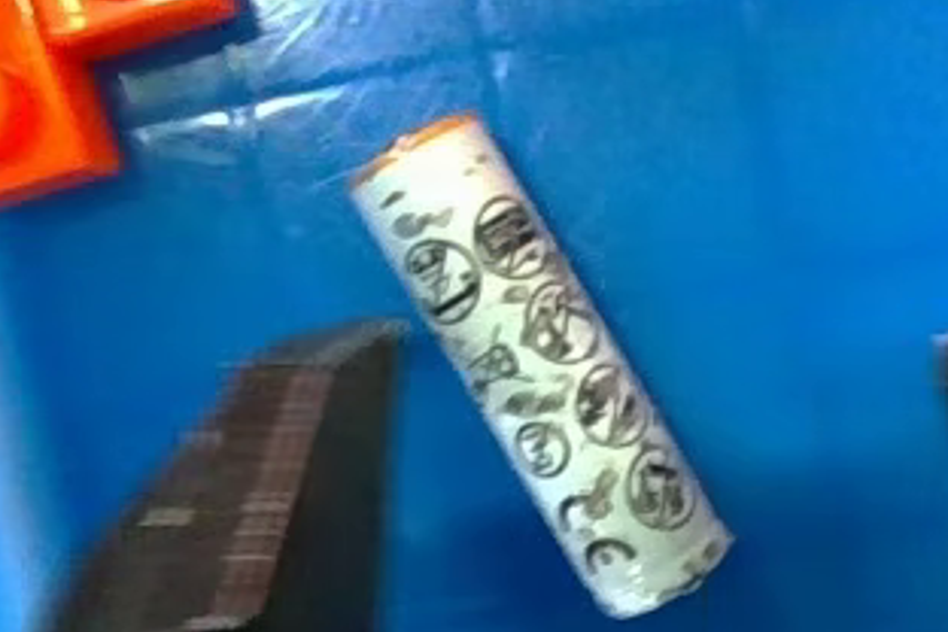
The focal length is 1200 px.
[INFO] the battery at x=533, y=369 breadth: 0.014 m
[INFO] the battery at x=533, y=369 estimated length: 0.051 m
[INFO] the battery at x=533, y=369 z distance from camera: 0.113 m
